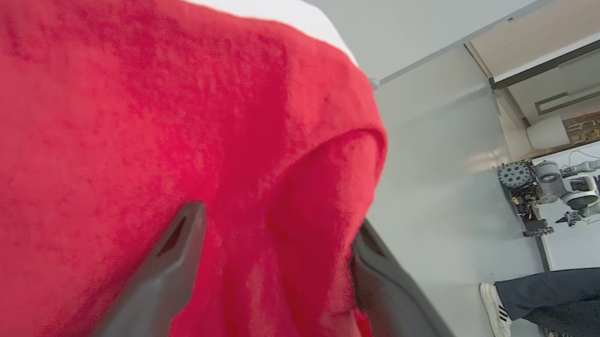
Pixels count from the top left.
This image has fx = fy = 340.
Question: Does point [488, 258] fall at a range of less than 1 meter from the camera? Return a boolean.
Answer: false

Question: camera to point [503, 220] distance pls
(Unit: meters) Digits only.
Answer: 2.56

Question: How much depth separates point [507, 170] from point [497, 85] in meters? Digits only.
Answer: 1.01

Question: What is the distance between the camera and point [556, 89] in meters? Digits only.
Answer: 3.81

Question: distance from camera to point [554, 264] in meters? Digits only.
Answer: 2.91

